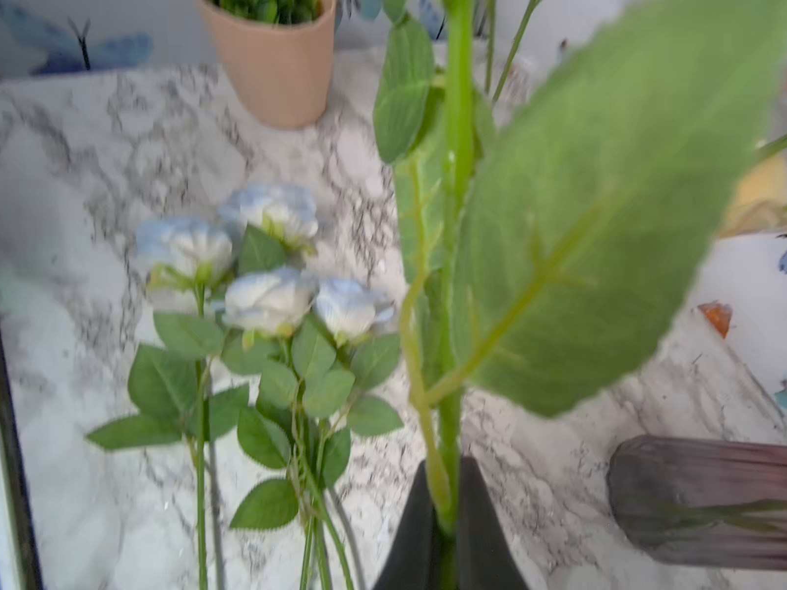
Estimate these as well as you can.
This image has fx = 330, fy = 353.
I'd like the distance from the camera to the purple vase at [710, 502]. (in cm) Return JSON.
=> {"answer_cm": 25}
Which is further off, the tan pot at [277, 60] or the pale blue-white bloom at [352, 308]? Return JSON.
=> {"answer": "tan pot"}
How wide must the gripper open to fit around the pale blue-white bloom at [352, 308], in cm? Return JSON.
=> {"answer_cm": 5}
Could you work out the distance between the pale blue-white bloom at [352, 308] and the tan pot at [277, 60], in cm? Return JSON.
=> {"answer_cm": 25}
